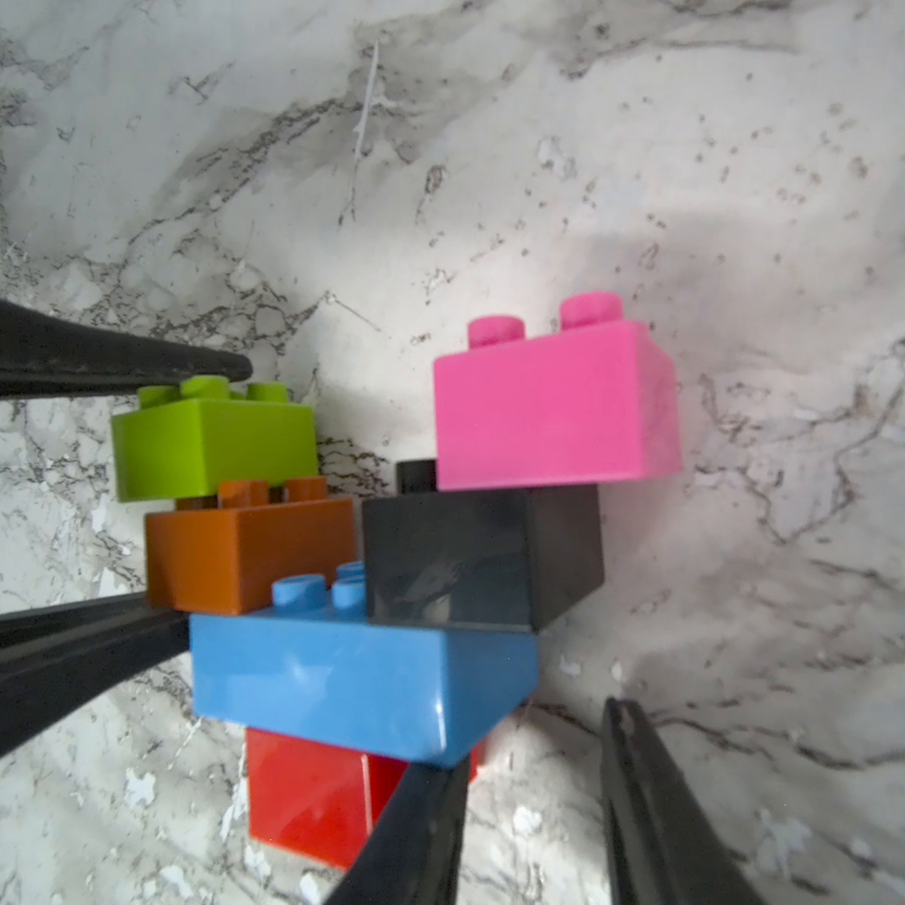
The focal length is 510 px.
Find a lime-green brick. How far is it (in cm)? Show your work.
Location: (213, 446)
Edge pixels: (206, 376), (218, 484)
Size in pixels = √((218 - 206)² + (484 - 376)²) = 109 px
Actual size ≈ 2.3 cm
Distance = focal length × actual size / size in pixels = 510 × 2.3 / 109 = 10.8 cm
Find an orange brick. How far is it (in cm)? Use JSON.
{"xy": [235, 548], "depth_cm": 9.8}
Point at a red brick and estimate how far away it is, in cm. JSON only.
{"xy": [299, 789], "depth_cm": 9.5}
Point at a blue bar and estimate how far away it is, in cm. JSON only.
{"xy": [345, 673], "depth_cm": 8.3}
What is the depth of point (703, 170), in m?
0.100
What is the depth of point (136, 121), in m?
0.184
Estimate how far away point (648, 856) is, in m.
0.065
